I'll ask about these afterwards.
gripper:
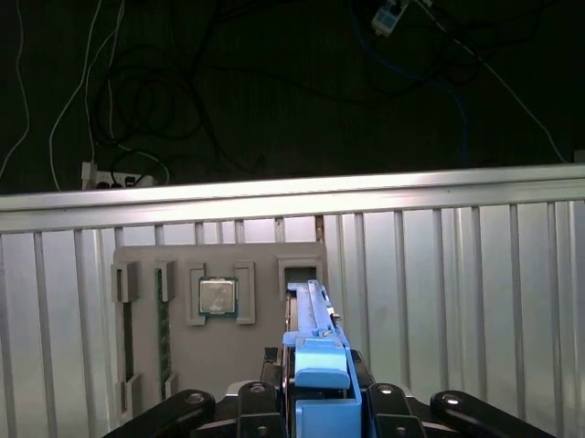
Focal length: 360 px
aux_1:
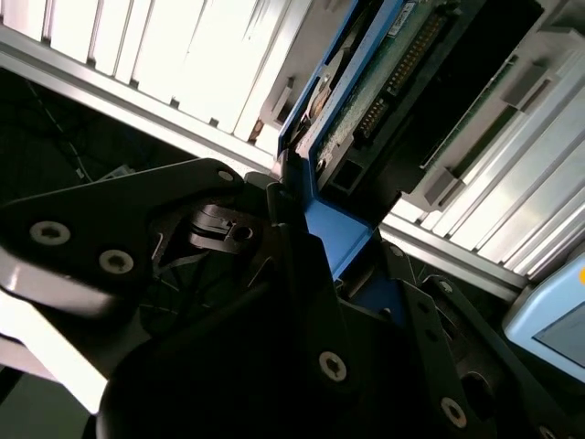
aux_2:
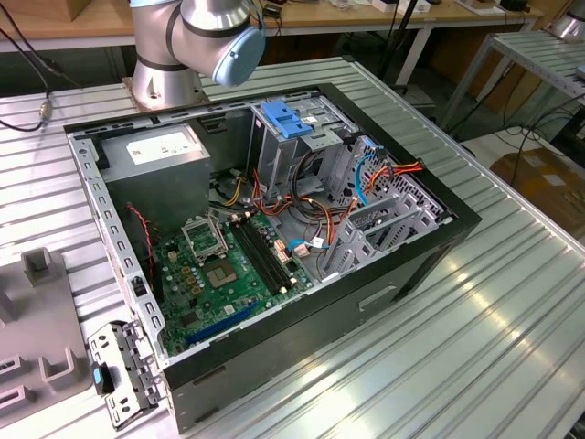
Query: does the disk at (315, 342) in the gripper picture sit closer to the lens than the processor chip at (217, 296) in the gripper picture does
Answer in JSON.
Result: {"estimate": true}
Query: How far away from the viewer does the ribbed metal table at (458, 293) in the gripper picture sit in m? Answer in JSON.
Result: {"estimate_m": 0.365}
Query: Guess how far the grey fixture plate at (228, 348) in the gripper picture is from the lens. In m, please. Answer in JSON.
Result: {"estimate_m": 0.350}
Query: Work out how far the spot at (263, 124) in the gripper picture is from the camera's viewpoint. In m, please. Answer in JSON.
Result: {"estimate_m": 1.181}
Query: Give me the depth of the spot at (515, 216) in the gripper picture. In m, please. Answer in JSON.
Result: {"estimate_m": 0.366}
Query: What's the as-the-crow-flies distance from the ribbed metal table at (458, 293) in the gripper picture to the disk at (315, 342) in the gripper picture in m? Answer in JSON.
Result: {"estimate_m": 0.284}
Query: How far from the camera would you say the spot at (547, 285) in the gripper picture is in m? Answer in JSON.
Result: {"estimate_m": 0.368}
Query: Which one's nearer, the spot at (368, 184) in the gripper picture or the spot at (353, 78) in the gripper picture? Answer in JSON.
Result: {"estimate": "spot at (368, 184) in the gripper picture"}
